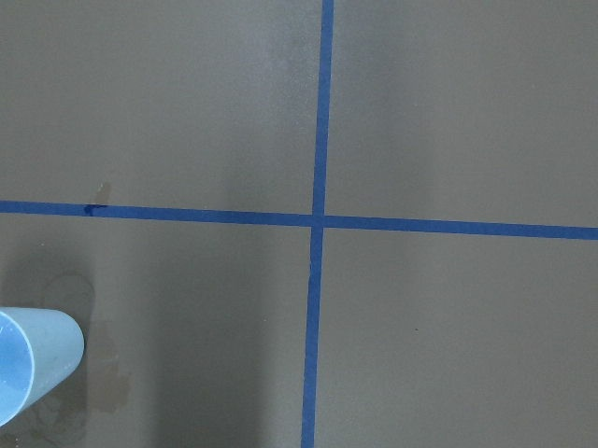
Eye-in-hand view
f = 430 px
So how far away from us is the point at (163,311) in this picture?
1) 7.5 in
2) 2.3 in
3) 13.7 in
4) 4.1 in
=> 3
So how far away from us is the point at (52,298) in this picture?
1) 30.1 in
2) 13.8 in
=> 2
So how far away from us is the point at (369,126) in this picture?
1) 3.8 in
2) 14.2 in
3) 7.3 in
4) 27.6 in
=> 2
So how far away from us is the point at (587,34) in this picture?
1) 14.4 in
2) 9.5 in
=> 1
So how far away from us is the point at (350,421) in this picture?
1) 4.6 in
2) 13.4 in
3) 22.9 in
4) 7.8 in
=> 2
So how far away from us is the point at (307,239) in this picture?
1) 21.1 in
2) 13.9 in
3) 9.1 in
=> 2
